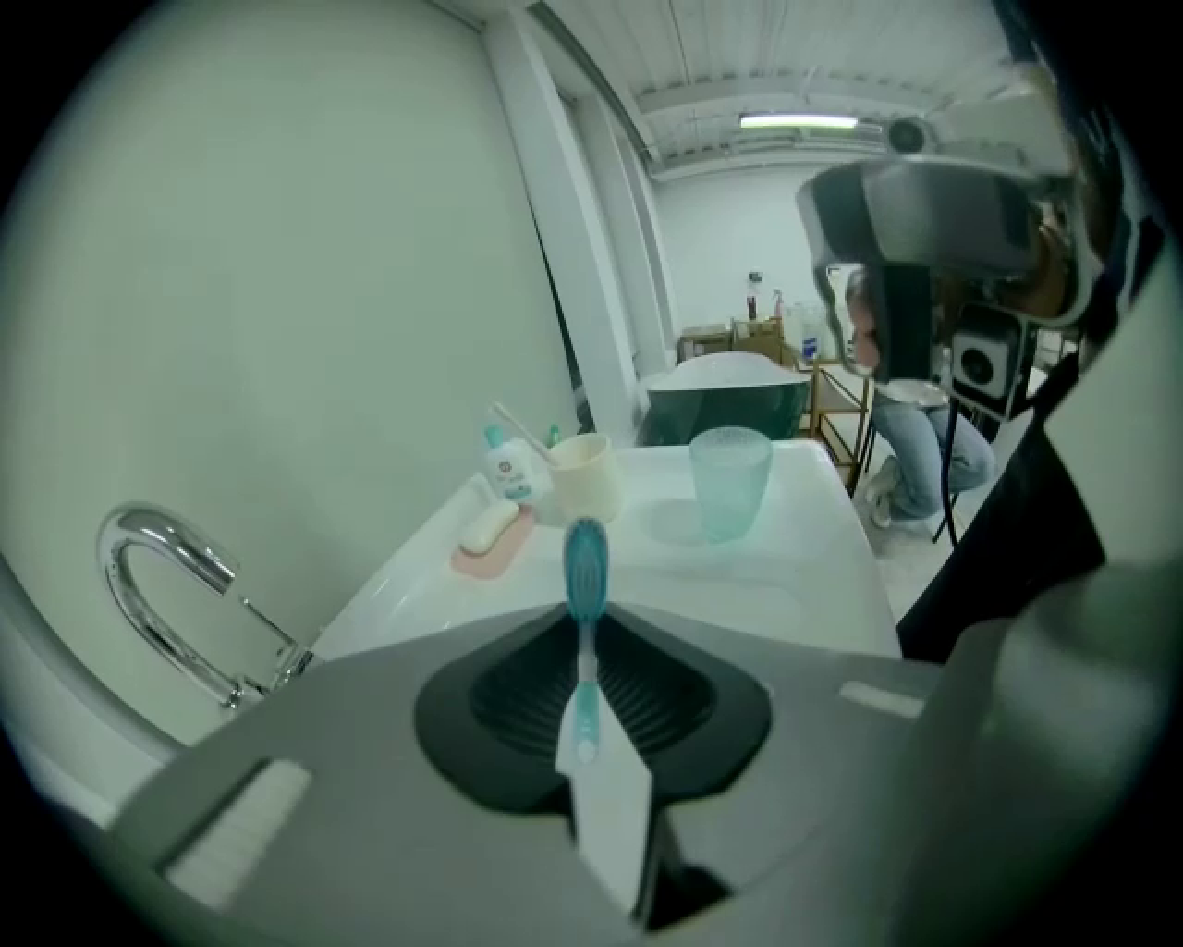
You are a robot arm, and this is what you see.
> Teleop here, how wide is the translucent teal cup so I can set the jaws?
The span of the translucent teal cup from edge to edge is 0.065 m.
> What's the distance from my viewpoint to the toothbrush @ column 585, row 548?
The camera sees the toothbrush @ column 585, row 548 at a depth of 0.096 m.
